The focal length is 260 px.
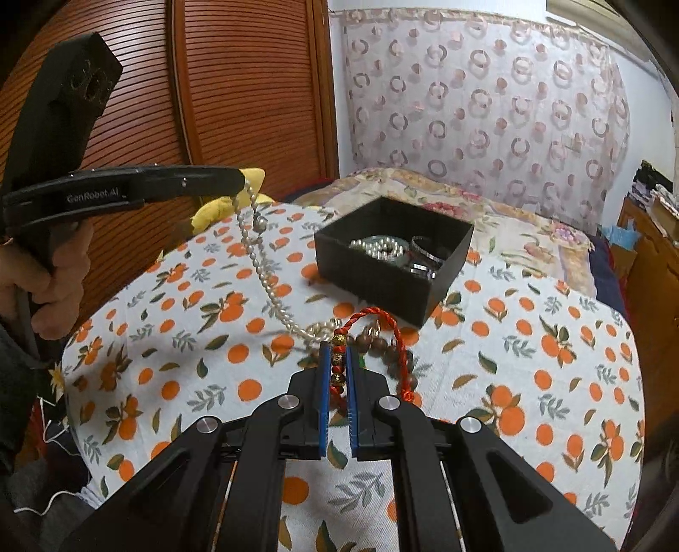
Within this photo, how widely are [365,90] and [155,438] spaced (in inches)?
92.97

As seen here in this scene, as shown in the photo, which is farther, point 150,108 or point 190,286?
point 150,108

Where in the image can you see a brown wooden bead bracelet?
[384,346]

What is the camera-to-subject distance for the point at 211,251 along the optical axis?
361mm

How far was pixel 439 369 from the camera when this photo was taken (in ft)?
0.640

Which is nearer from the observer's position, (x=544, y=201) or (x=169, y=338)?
(x=169, y=338)

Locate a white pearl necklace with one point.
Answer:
(265, 277)

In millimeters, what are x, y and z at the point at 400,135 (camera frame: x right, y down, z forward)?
(505, -1217, 1817)

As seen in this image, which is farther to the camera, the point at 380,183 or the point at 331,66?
the point at 331,66

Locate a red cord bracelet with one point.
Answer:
(374, 322)

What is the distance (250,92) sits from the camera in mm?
764

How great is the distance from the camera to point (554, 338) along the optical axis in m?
0.198

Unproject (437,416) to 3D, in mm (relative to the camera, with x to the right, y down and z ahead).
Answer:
(73, 95, 165)

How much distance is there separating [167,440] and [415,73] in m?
2.260

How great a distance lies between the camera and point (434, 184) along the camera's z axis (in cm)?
126.0

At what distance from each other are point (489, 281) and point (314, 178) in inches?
47.23

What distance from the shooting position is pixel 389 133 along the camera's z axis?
1.854m

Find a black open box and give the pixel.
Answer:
(395, 258)

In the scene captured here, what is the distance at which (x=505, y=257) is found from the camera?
779 mm

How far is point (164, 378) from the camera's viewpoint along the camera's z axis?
19.7 cm

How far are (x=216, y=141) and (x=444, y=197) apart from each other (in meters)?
1.051
